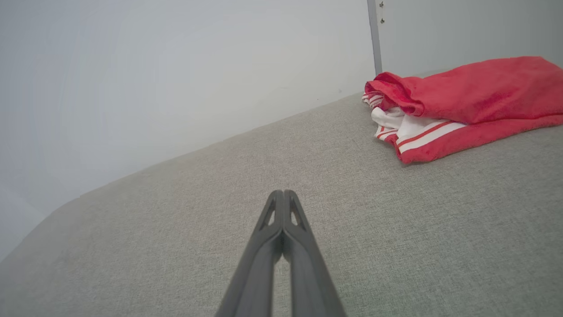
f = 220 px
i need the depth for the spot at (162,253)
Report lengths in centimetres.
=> It's about 25.2 centimetres away.
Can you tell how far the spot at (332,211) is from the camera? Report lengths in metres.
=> 0.218 metres.
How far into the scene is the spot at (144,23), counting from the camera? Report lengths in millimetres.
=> I'd estimate 491 millimetres.
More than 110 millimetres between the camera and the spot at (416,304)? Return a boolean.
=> True
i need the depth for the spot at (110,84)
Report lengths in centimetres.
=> 56.5 centimetres, roughly.
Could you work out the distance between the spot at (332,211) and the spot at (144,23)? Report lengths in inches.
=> Around 23.0 inches, point to point.
